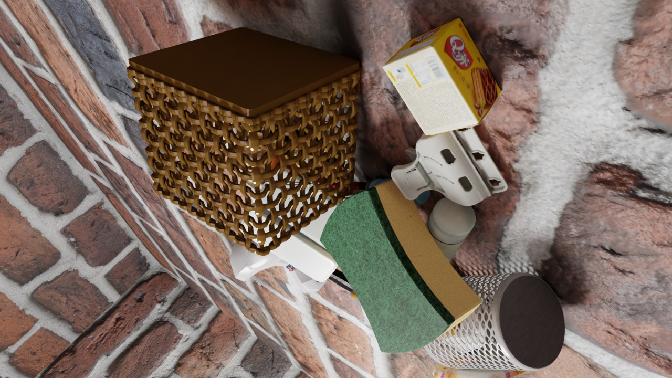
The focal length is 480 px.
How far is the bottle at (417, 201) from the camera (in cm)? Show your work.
Edges: (370, 182), (428, 199)
True size across the view ≈ 10.0 cm
Apparent size = sqrt((428 - 370)^2 + (199 - 182)^2) = 60 px
Distance from the camera = focal length * true size / apparent size = 480 * 10.0 / 60 = 80.0 cm
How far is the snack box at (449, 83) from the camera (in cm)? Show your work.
Edges: (419, 35), (471, 127)
True size across the view ≈ 12.2 cm
Apparent size = sqrt((471 - 419)^2 + (127 - 35)^2) = 106 px
Distance from the camera = focal length * true size / apparent size = 480 * 12.2 / 106 = 55.2 cm
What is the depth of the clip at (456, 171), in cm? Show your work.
Edges: (391, 179), (505, 180)
True size across the view ≈ 15.8 cm
Apparent size = sqrt((505 - 391)^2 + (180 - 179)^2) = 114 px
Distance from the camera = focal length * true size / apparent size = 480 * 15.8 / 114 = 66.5 cm
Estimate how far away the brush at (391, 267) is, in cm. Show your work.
Edges: (343, 200), (437, 337)
True size across the view ≈ 26.5 cm
Apparent size = sqrt((437 - 343)^2 + (337 - 200)^2) = 166 px
Distance from the camera = focal length * true size / apparent size = 480 * 26.5 / 166 = 76.6 cm
